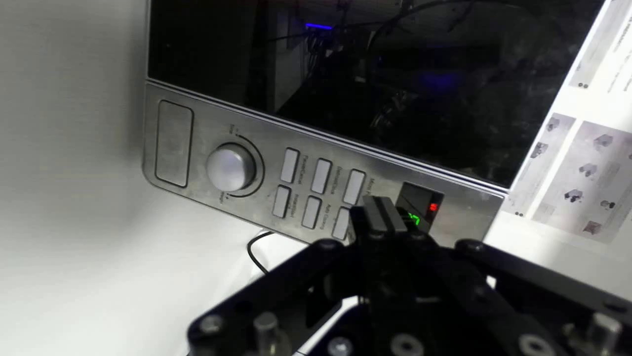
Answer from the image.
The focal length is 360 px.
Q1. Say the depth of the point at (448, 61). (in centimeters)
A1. 18.6 cm or so.

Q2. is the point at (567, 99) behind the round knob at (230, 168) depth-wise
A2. yes

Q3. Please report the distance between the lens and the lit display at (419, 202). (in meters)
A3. It's about 0.215 m away.

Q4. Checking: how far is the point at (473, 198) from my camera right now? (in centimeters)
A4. Somewhere near 20.4 cm.

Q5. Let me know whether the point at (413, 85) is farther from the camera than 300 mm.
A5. no

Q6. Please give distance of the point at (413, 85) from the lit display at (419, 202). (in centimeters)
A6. Roughly 6.8 cm in a straight line.

